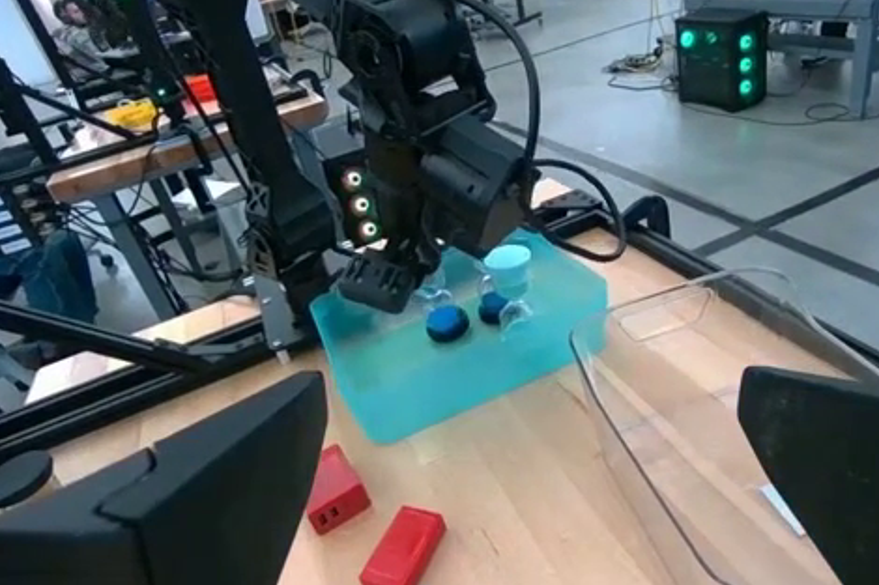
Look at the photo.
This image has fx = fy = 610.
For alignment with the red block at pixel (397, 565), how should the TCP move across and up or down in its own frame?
6.8 centimetres left; 25.7 centimetres down.
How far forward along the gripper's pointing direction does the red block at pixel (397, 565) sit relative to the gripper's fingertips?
21.9 centimetres.
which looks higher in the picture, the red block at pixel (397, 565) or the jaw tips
The jaw tips.
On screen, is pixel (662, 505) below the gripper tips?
Yes.
